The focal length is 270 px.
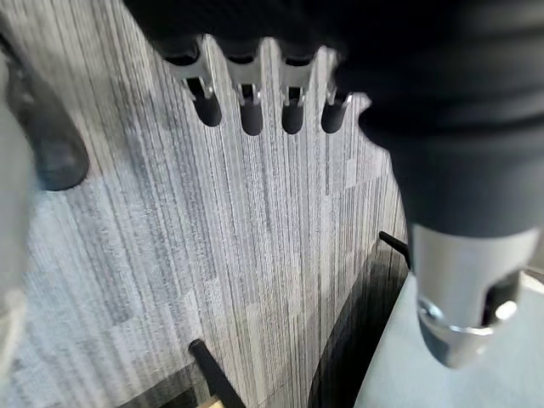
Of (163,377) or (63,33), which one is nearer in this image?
(63,33)

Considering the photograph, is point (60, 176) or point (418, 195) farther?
point (60, 176)

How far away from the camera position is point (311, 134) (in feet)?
1.69

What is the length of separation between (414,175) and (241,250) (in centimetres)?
44.4

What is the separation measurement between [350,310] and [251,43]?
2.623 feet

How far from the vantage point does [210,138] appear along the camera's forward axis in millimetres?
400

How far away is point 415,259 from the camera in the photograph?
8.0cm

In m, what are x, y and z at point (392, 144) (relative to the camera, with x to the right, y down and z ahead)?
(0.027, -0.018, 0.062)

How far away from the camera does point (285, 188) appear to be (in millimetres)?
512

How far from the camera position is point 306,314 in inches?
25.99

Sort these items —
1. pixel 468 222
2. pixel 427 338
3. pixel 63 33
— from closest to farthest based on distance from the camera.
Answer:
pixel 468 222 < pixel 427 338 < pixel 63 33

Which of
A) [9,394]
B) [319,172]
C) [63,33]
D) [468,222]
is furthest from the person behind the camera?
[319,172]

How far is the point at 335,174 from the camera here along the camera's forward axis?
59.2 cm

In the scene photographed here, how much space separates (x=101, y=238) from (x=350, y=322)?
0.70 meters

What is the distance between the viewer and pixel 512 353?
0.49 m

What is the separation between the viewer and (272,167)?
48.2 cm

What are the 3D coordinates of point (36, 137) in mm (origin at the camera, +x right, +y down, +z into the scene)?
(-226, -78, 249)

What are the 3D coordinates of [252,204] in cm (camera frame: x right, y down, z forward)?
(-4.4, -2.8, 47.8)

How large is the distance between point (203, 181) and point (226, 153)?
58 millimetres

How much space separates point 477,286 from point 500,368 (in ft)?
2.01

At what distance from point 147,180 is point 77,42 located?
0.537 feet

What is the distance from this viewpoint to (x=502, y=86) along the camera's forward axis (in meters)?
0.05
